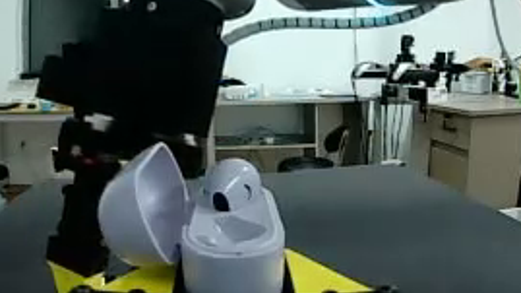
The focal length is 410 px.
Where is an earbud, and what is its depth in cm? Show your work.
Pixel: (233, 183)
Edge pixels: (204, 185), (260, 185)
Apparent span = 260 - 204 = 56 px
Physical span ~ 1.6 cm
Depth = focal length * physical span / apparent span = 410 * 1.6 / 56 = 11.7 cm
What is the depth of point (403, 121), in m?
2.429
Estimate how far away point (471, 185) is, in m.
1.624
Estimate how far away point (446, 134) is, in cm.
183.0
